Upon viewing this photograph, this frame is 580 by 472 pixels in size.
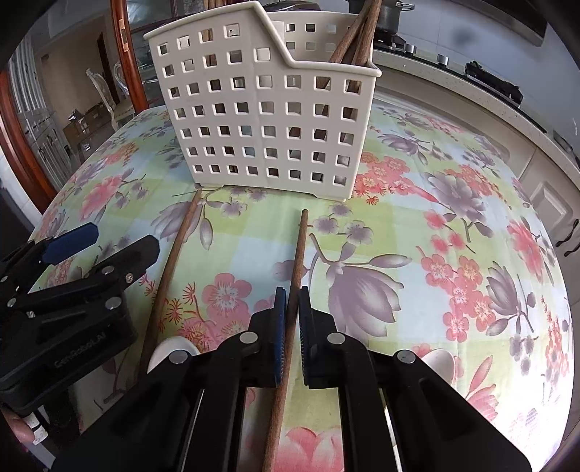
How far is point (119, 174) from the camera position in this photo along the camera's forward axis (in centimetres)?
23.0

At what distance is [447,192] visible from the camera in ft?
0.622

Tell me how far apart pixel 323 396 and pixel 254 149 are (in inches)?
6.41

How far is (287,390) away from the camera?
99 mm

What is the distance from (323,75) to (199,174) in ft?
0.432

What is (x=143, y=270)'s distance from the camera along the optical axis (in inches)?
4.28

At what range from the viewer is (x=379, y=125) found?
0.901 ft

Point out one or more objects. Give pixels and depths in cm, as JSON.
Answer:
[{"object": "cream perforated basket", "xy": [268, 120], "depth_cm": 13.0}]

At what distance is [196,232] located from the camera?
0.537 ft

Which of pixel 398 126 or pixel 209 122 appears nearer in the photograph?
pixel 209 122

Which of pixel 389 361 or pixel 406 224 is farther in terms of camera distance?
pixel 406 224

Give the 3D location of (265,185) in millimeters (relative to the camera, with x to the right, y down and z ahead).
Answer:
(-20, -41, 178)

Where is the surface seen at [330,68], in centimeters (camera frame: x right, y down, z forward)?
(2.1, -8.9, 9.3)

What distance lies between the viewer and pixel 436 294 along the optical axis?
12.6cm

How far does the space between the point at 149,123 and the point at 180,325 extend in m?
0.401

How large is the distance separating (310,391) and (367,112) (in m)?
0.158

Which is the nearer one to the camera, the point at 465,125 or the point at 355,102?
the point at 355,102

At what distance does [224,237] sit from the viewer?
0.160 meters
